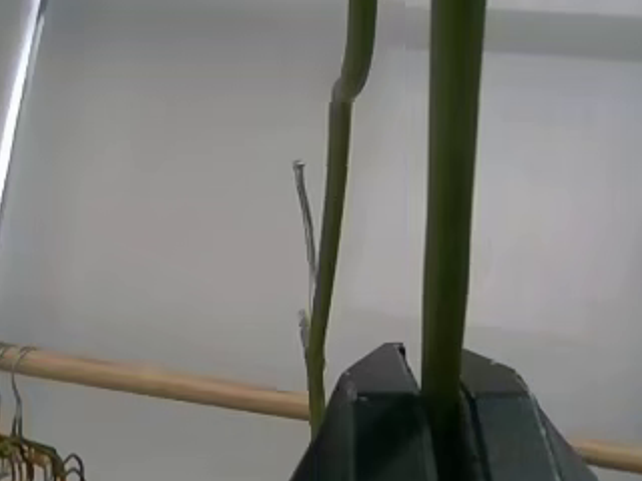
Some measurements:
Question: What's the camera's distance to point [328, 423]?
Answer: 7.5 cm

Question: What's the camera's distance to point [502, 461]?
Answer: 6.7 cm

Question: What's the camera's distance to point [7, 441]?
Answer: 77.3 cm

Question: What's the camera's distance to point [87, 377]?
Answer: 77.3 cm

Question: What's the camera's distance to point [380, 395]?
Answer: 7.6 cm

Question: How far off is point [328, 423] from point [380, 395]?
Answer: 0.6 cm

